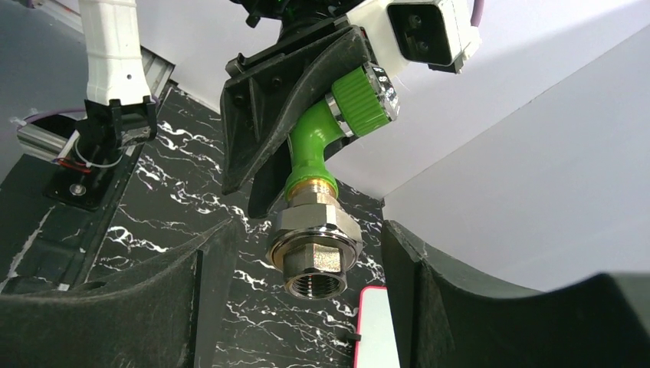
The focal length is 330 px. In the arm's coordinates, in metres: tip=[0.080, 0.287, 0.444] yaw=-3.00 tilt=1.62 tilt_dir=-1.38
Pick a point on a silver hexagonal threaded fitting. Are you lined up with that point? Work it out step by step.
Silver hexagonal threaded fitting: pixel (314, 238)
Where the gripper would land, going straight down: (308, 226)
Gap right in the image ≈ -0.005 m
Gap up in the image ≈ -0.013 m
Image right, in the arm's axes = (cos(yaw), sin(yaw)) = (cos(-3.00), sin(-3.00)) = (-0.990, -0.141)
Image up, in the arm's axes = (-sin(yaw), cos(yaw)) = (0.141, -0.990)
Move = gap right × image right + gap up × image up = -0.005 × (-0.990, -0.141) + (-0.013) × (0.141, -0.990) = (0.003, 0.014) m
New position = tip + move = (0.080, 0.287) + (0.003, 0.014) = (0.083, 0.301) m
Distance to move = √(0.003² + 0.014²) = 0.014 m
Lined up (within 0.02 m)? 0.014 < 0.02, so yes
